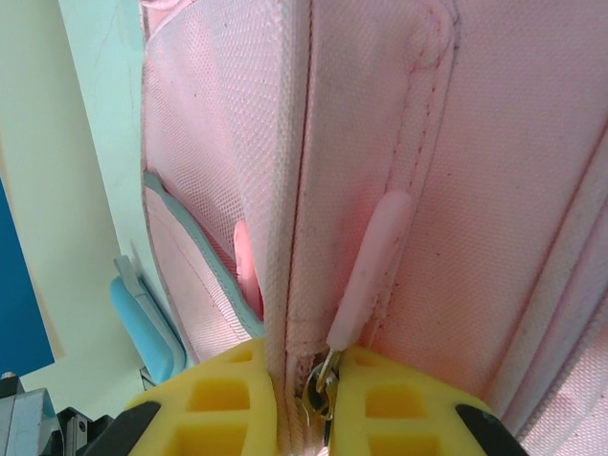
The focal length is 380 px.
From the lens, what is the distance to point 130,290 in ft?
1.812

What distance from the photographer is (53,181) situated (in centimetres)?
61.8

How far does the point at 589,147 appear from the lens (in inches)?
2.96

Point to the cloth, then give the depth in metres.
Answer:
[457, 189], 0.087 metres

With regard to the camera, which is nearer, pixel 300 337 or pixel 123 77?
pixel 300 337

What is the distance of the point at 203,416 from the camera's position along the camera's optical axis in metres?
0.060

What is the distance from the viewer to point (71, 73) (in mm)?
635

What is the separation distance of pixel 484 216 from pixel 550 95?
0.091ft

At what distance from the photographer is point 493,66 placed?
3.08 inches

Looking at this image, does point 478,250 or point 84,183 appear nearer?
point 478,250

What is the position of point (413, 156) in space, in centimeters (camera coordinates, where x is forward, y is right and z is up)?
(8.7, 2.5, 1.7)

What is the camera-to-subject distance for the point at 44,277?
61.0 cm

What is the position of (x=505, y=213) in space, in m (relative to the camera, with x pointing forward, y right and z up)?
(0.084, 0.045, 0.003)

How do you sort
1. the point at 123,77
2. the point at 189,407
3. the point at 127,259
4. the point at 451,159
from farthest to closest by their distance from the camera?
the point at 127,259 > the point at 123,77 > the point at 451,159 > the point at 189,407

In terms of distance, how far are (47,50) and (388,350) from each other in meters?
0.755

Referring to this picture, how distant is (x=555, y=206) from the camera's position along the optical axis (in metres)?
0.080

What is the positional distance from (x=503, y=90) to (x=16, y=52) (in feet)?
2.470
